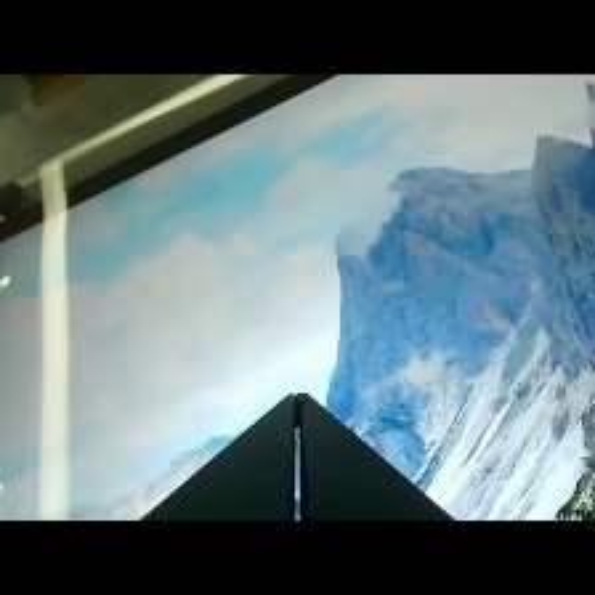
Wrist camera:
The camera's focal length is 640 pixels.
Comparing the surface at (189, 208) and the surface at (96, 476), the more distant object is the surface at (189, 208).
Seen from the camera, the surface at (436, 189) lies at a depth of 63.9 cm.
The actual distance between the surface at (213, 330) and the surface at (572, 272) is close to 35.0 cm.
